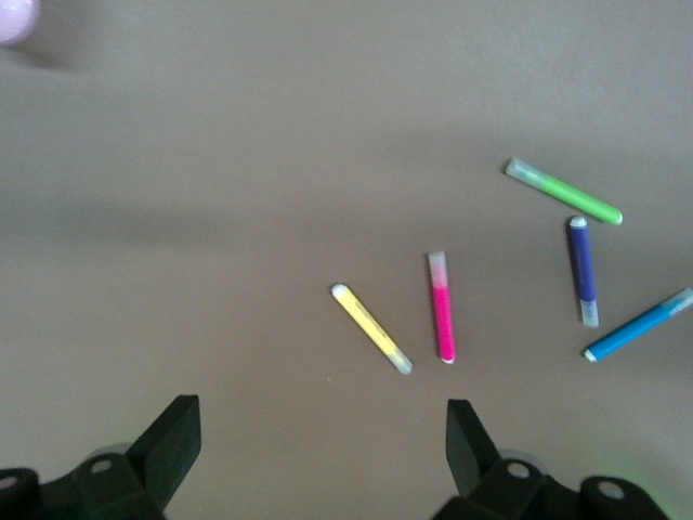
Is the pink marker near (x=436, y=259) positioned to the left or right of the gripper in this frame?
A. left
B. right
B.
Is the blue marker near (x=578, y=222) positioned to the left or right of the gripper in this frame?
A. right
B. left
A.
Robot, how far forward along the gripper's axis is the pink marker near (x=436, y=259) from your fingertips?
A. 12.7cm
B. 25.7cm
B.
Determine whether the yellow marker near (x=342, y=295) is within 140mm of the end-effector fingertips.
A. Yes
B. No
B.
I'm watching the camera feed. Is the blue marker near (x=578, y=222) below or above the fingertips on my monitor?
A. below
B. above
B.
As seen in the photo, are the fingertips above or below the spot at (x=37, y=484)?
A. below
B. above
B.
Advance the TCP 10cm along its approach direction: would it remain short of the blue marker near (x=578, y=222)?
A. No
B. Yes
B.
